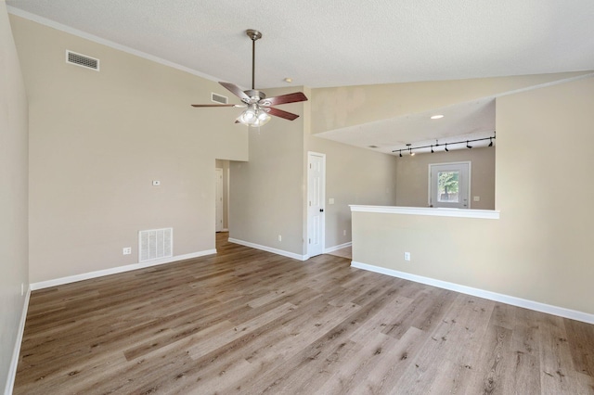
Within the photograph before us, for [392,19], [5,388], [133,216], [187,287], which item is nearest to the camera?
[5,388]

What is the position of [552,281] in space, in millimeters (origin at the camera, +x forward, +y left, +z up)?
(2887, -2877, -945)

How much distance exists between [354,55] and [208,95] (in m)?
3.16

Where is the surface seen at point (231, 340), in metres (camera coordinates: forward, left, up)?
(2.35, 0.60, -1.32)

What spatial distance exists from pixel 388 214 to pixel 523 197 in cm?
169

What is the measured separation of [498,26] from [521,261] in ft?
8.50

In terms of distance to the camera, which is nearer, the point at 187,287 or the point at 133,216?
the point at 187,287

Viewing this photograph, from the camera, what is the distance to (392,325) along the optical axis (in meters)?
2.62

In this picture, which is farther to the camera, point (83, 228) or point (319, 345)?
point (83, 228)

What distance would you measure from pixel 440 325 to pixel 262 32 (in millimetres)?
3692

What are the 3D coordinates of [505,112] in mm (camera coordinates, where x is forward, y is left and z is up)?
(3145, -2554, 1041)

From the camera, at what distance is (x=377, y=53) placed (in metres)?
2.91

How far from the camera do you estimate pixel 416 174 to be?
7863 mm

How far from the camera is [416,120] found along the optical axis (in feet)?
13.5

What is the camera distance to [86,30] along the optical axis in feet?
11.4

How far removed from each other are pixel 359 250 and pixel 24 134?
485 centimetres

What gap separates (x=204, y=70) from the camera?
450 centimetres

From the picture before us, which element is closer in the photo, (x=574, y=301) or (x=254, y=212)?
(x=574, y=301)

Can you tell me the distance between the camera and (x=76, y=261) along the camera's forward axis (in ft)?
12.4

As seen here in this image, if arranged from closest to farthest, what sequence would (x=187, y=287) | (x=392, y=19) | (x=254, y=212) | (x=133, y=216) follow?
(x=392, y=19) → (x=187, y=287) → (x=133, y=216) → (x=254, y=212)

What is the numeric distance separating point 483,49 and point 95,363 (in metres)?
4.39

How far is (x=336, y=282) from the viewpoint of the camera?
3.86 m

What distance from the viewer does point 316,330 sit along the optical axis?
8.34 ft
